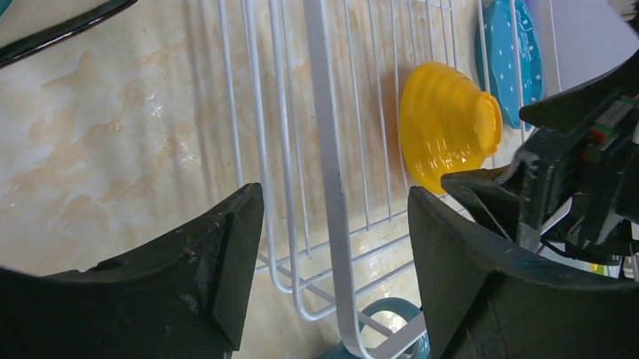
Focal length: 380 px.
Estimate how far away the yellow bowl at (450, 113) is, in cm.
31.7
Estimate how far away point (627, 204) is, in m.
0.19
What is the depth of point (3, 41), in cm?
14.9
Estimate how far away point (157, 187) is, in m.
0.21
